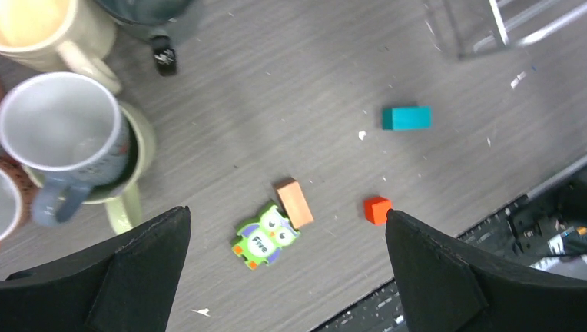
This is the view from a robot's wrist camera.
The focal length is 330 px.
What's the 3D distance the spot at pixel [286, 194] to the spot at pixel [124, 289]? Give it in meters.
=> My estimate is 0.274 m.
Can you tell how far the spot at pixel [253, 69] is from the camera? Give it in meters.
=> It's roughly 0.360 m from the lens.
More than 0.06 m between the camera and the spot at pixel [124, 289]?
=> Yes
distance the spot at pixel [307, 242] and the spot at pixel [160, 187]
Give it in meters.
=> That's roughly 0.180 m.
